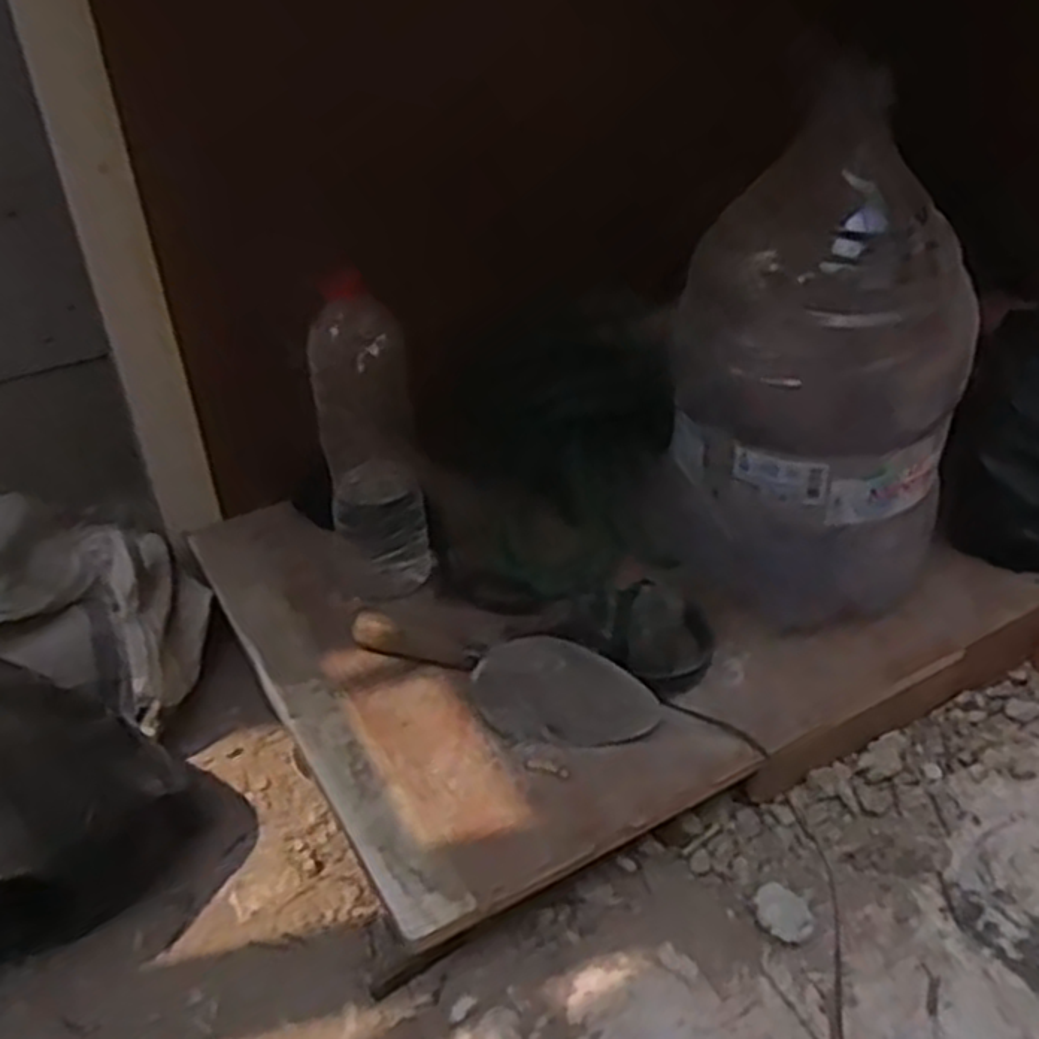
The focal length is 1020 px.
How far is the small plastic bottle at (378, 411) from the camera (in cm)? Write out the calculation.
Endpoints: (349, 269), (396, 593)
Physical span ≈ 30.7 cm
Span in pixels = sqrt((396 - 349)^2 + (593 - 269)^2) = 327 px
Depth = focal length * physical span / span in pixels = 1020 * 30.7 / 327 = 95.8 cm
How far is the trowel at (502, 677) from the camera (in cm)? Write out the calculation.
Endpoints: (360, 645), (646, 687)
Physical span ≈ 24.4 cm
Span in pixels = sqrt((646 - 360)^2 + (687 - 645)^2) = 289 px
Depth = focal length * physical span / span in pixels = 1020 * 24.4 / 289 = 86.1 cm
